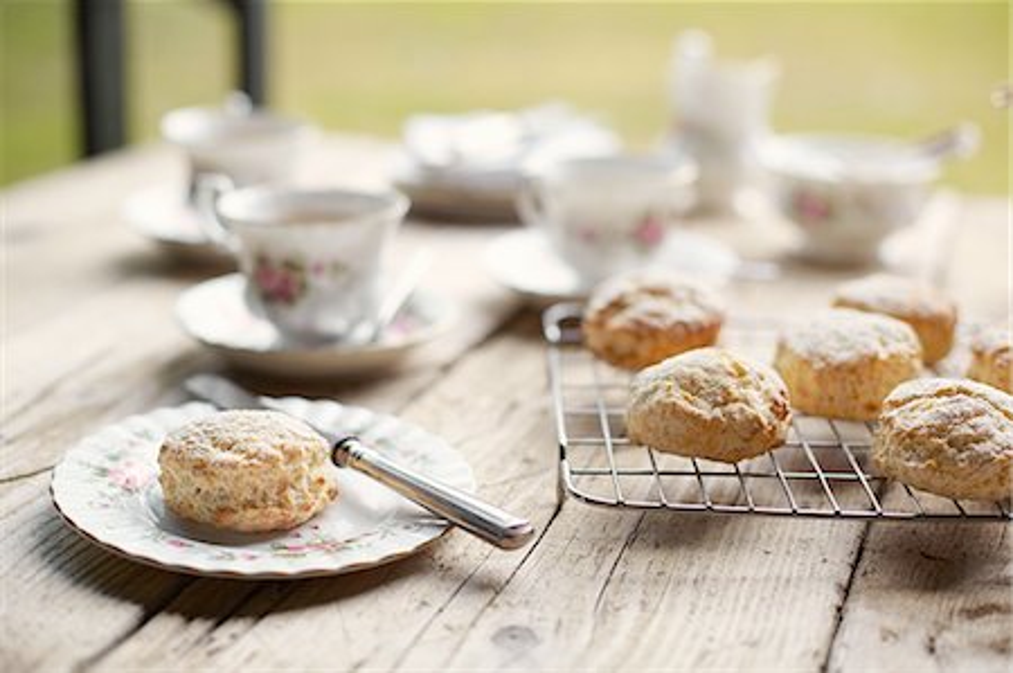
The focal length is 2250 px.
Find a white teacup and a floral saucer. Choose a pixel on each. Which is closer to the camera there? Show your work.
White teacup: at (309, 253), depth ≈ 106.8 cm
Floral saucer: at (311, 548), depth ≈ 83.9 cm
Depths: 83.9 < 106.8
Closer: floral saucer
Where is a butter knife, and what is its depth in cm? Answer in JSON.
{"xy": [386, 469], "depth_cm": 87.9}
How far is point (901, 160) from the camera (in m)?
1.363
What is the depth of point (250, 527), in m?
0.847
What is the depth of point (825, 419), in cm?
98.8
